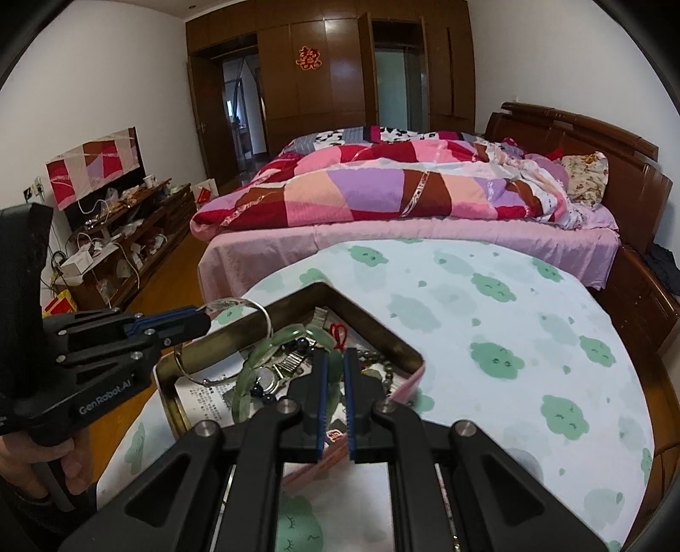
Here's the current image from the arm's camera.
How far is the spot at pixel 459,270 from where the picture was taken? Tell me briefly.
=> The spot at pixel 459,270 is at a depth of 34.1cm.
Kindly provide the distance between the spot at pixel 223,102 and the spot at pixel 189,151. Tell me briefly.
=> Going straight from the spot at pixel 223,102 to the spot at pixel 189,151 covers 123.0cm.
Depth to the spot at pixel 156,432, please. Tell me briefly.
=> The camera is separated from the spot at pixel 156,432 by 18.0cm.
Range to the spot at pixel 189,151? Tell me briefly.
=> Relative to the camera, the spot at pixel 189,151 sits at a depth of 242.2cm.
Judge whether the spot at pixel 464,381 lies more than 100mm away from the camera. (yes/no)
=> yes
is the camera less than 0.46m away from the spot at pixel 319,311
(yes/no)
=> yes
